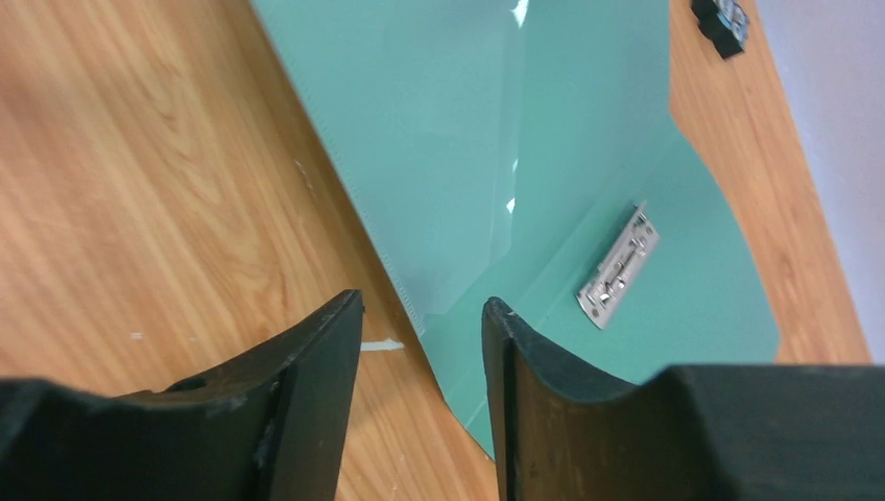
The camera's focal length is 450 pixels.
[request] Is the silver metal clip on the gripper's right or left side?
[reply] right
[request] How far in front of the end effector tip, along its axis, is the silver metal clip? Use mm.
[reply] roughly 78 mm
